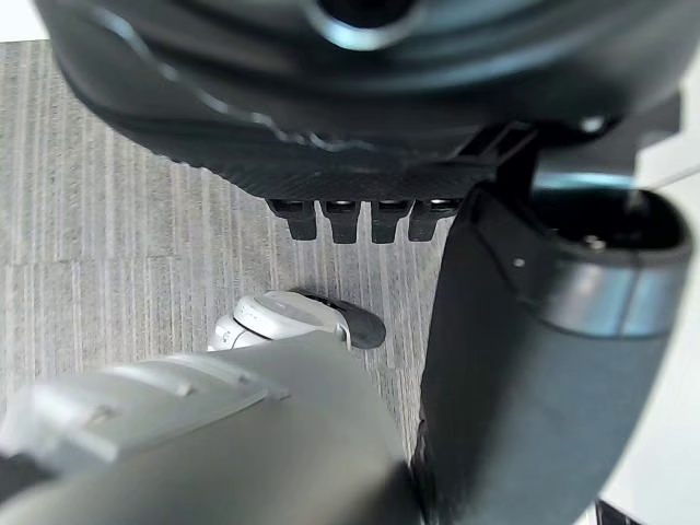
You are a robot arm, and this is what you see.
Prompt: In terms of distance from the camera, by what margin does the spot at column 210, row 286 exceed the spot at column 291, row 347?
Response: Around 406 millimeters.

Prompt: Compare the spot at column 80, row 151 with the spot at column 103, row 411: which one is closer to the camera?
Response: The spot at column 103, row 411.

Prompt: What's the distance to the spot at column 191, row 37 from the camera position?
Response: Around 40 millimeters.

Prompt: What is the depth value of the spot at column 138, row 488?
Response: Around 60 millimeters.

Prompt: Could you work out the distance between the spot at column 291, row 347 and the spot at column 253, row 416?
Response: Around 49 millimeters.

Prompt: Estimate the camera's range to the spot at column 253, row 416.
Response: Around 88 millimeters.

